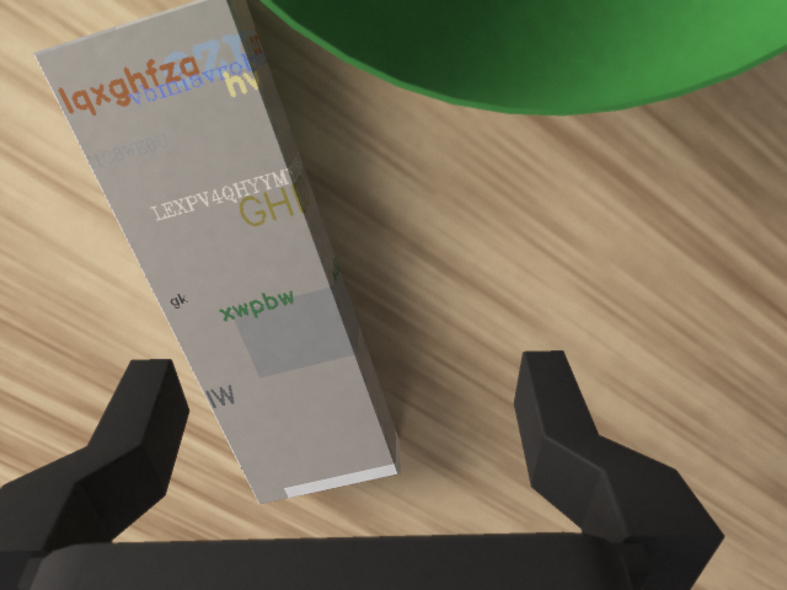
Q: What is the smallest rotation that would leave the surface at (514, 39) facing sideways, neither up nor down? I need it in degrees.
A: 26
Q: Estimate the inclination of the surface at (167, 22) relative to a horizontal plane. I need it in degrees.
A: 0
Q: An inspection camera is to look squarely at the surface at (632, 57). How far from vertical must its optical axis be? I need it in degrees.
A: 72
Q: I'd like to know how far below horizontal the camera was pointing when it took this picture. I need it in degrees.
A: 64
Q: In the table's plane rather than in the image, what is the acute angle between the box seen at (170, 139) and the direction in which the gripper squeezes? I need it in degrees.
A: 75
